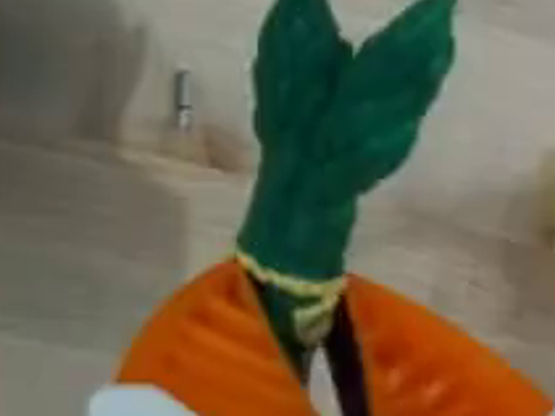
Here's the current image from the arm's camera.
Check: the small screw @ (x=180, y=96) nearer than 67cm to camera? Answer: Yep
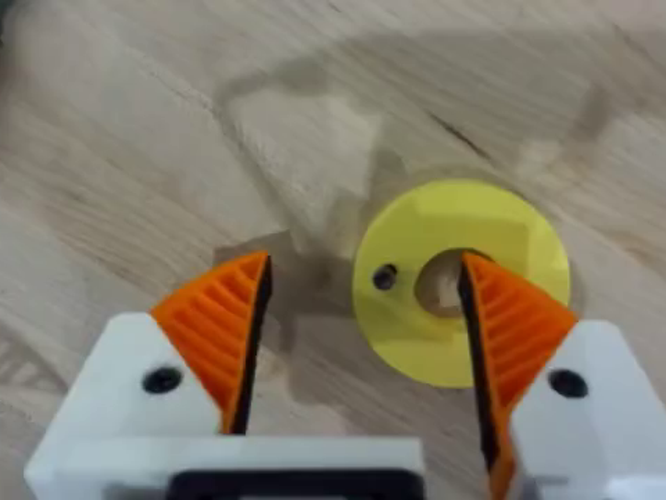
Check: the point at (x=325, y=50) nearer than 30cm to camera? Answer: Yep
